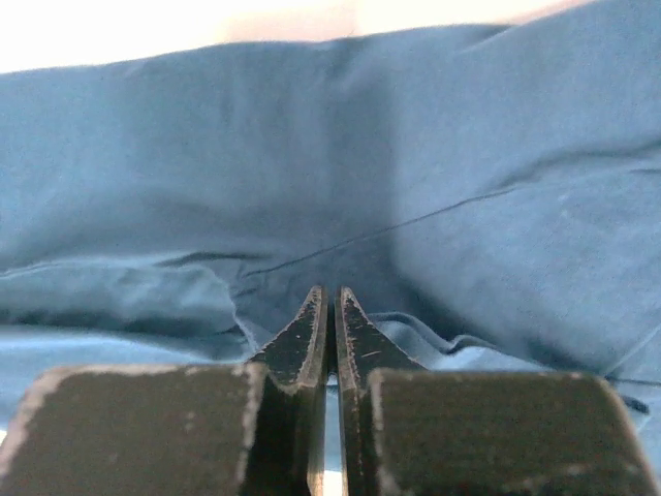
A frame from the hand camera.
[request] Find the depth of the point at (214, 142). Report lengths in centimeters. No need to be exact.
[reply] 18 centimetres.
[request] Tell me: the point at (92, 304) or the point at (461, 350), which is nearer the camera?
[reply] The point at (461, 350).
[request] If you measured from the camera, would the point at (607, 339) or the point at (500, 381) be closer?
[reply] The point at (500, 381).
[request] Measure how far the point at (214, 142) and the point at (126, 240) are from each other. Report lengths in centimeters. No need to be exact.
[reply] 7 centimetres.
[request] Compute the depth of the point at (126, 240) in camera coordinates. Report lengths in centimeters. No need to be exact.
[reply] 21 centimetres.
